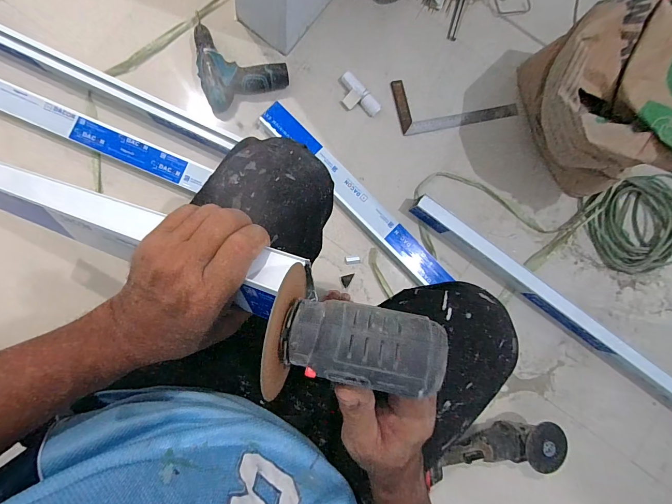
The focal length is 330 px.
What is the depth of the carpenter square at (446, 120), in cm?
80.4
